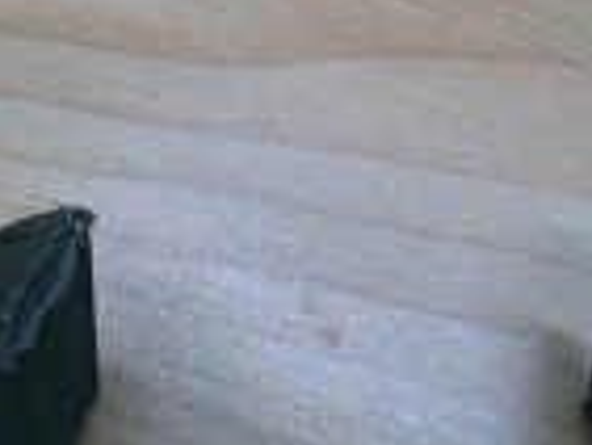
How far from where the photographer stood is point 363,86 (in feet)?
0.425

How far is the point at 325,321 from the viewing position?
111 mm

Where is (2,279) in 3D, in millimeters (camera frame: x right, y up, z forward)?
(-25, -5, 78)

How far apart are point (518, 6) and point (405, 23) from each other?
0.058 ft

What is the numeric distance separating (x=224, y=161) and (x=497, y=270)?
0.126 ft

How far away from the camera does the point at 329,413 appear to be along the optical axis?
0.105 metres

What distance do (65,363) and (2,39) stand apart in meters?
0.067

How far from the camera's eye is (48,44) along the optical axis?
0.433ft

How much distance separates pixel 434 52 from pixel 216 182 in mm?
38

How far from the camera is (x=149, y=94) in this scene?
0.419ft

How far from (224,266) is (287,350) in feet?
0.045

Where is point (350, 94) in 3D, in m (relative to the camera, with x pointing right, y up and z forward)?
(0.008, 0.018, 0.129)

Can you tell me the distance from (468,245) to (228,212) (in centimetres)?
3.1

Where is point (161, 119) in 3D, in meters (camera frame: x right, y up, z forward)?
(-0.019, 0.014, 0.126)

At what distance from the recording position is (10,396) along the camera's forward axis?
0.228 feet

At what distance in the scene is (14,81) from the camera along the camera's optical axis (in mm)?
128

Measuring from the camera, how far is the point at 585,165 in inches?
4.86

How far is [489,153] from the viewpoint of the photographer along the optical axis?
0.124m
